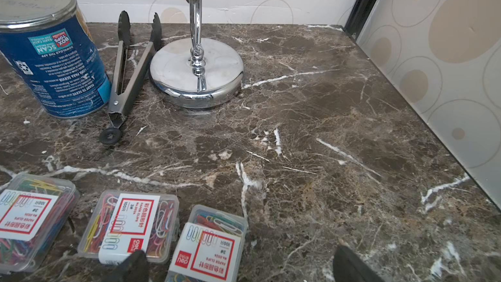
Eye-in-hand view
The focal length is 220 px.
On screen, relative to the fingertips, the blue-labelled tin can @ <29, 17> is higher.
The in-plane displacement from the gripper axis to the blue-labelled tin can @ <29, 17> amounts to 19.5cm left and 9.0cm up.
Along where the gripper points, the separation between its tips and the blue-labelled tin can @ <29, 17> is 15.7cm.
